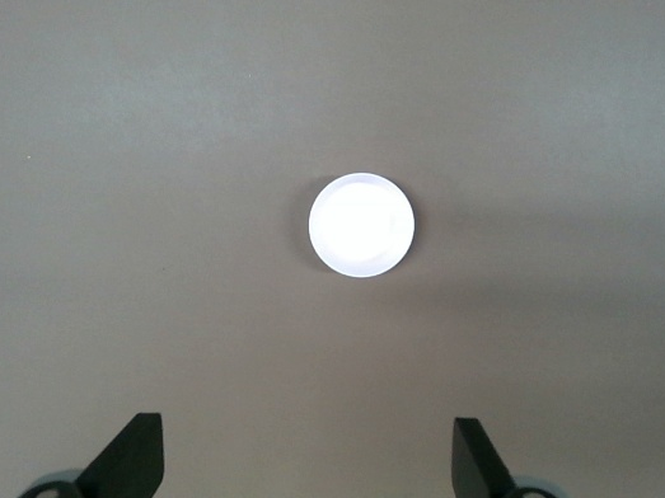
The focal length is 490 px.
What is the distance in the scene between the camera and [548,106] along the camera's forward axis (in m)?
0.572

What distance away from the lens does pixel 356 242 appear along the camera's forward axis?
0.603 meters

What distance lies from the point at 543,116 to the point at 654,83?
0.131m

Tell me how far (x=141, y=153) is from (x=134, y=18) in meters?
0.151

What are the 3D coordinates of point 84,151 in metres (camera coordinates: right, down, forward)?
(-0.297, -0.116, 0.594)

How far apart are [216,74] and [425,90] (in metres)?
0.242

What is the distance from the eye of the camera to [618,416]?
2.076ft

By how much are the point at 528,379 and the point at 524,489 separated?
57.4 centimetres

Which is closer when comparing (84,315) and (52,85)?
(52,85)

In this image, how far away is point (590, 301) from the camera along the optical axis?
610 millimetres

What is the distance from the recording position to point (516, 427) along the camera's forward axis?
2.100 ft

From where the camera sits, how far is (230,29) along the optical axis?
56.6 cm

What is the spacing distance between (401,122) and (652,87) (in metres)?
0.294

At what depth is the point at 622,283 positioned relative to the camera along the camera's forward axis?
0.605m

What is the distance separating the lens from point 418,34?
563mm

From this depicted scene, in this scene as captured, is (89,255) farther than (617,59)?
Yes

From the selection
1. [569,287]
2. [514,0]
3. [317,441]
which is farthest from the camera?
[317,441]

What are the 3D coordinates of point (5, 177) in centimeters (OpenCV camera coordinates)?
(-39.7, -8.7, 60.1)

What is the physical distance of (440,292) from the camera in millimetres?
614

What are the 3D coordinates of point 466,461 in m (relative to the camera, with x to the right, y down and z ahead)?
(0.037, 0.059, 0.134)

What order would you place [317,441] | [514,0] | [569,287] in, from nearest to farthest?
1. [514,0]
2. [569,287]
3. [317,441]

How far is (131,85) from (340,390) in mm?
452

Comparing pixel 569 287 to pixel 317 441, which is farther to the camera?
pixel 317 441
